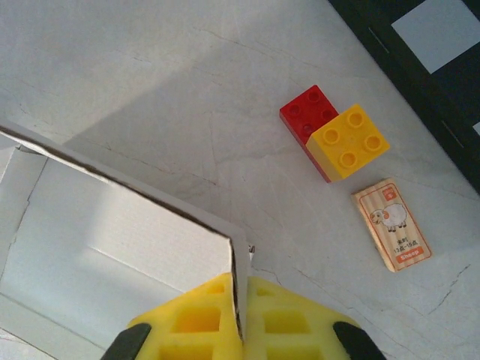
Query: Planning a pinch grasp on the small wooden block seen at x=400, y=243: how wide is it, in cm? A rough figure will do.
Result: approximately 3 cm
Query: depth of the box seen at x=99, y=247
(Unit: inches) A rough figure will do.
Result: approximately 10 in
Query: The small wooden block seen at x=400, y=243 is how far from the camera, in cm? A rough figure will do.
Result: approximately 20 cm
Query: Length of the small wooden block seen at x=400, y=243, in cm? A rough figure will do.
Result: approximately 6 cm
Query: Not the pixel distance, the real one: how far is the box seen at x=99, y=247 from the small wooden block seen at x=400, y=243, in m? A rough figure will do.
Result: approximately 0.23 m
